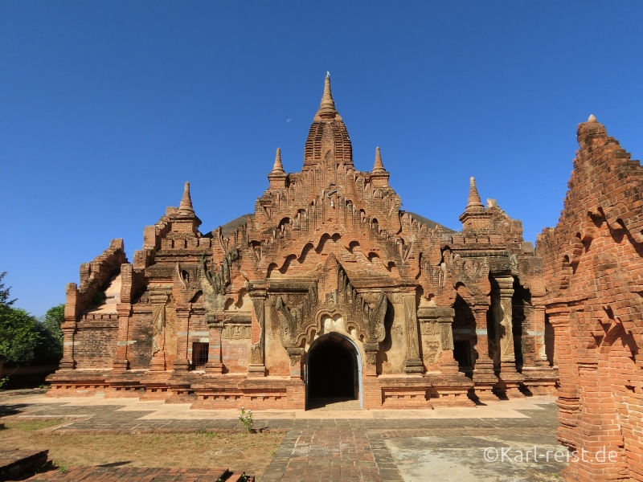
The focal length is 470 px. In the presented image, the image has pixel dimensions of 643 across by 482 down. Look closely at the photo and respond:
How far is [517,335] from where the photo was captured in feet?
74.4

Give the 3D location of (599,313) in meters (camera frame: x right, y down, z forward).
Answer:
(4.91, 1.28, 8.20)

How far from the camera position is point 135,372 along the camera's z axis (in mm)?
22469

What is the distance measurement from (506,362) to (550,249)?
1303 cm

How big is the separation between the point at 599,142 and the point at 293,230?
12.2m

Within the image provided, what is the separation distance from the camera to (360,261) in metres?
18.8

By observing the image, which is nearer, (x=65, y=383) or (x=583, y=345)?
(x=583, y=345)

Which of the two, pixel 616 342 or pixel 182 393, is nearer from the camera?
pixel 616 342

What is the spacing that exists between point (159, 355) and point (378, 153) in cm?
1692

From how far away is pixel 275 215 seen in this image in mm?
21375

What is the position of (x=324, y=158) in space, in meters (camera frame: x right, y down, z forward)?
(0.15, -4.40, 24.88)

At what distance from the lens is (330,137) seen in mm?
27344

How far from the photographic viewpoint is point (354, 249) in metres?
18.9

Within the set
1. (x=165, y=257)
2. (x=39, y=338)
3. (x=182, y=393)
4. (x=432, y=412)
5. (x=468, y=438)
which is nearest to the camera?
(x=468, y=438)

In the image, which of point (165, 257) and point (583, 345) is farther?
point (165, 257)

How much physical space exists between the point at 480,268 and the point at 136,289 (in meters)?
17.4

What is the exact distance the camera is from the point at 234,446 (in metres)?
12.5

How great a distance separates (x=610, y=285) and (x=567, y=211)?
190 cm

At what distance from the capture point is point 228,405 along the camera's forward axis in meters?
17.6

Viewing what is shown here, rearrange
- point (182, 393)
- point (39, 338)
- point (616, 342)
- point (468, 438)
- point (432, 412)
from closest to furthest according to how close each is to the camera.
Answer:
point (616, 342)
point (468, 438)
point (432, 412)
point (182, 393)
point (39, 338)

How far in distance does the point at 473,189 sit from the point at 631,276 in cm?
2242

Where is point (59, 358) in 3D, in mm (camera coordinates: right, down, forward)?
(-18949, 8502, 33594)

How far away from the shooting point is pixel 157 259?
1019 inches
